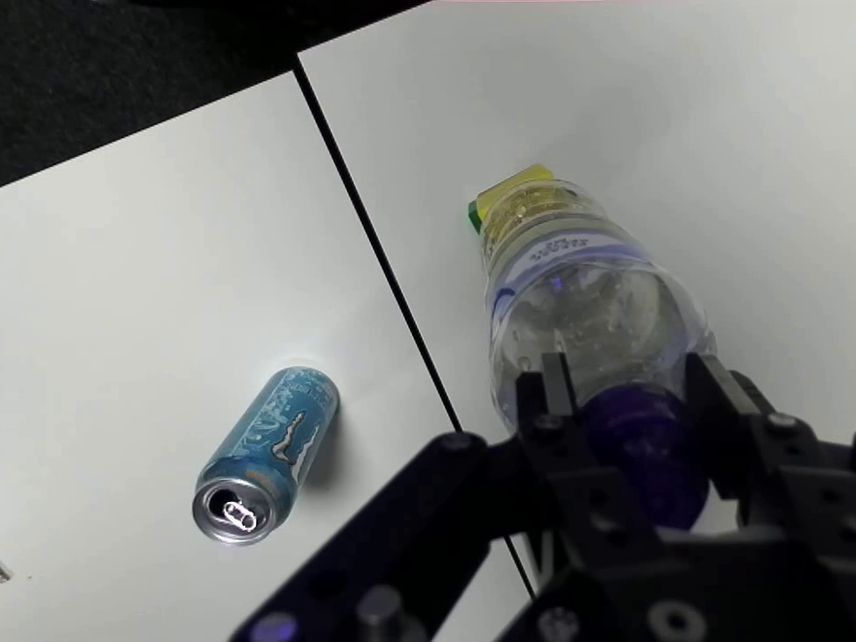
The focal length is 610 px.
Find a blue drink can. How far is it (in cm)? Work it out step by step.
Pixel: (254, 473)
Edges: (232, 430), (302, 481)
Span in the image = √((302 − 232)² + (481 − 430)²) = 87 px
Real span ≈ 6.2 cm
Depth = focal length × real span / span in the image = 610 × 6.2 / 87 = 43.5 cm
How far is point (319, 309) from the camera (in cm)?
53.0
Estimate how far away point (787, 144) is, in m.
0.502
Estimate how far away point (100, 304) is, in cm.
51.8
